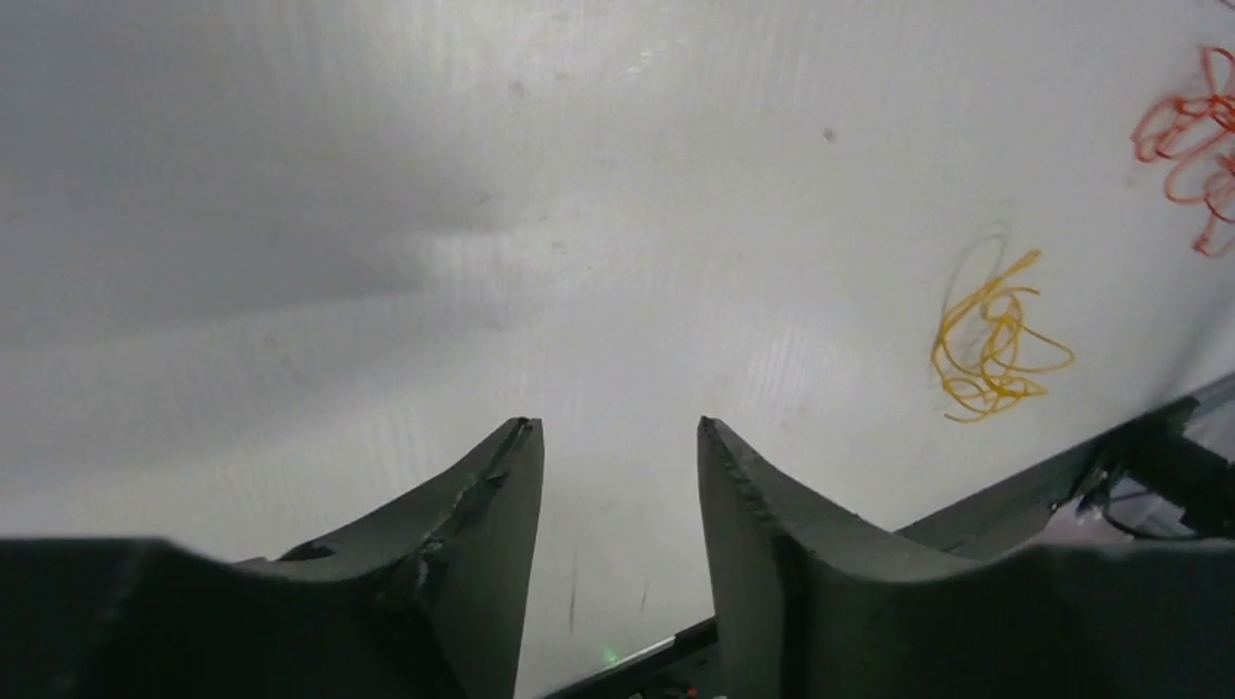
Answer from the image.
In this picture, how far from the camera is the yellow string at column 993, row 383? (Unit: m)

0.399 m, roughly.

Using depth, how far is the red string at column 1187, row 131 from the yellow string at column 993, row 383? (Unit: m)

~0.171 m

